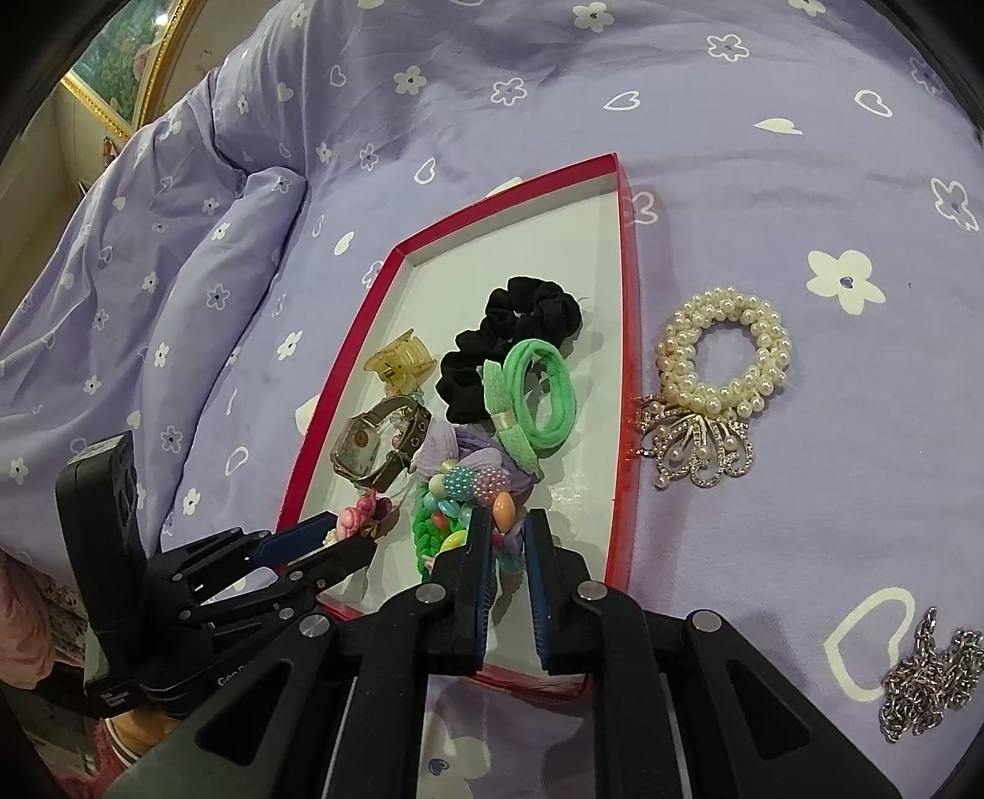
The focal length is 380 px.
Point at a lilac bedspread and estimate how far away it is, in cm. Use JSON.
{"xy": [227, 334], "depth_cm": 50.3}
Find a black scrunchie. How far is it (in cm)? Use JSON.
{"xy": [531, 306], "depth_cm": 18.4}
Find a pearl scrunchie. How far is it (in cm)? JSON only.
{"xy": [698, 420], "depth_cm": 12.5}
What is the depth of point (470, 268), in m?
0.264
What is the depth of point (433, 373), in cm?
22.9
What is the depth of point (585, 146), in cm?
24.6
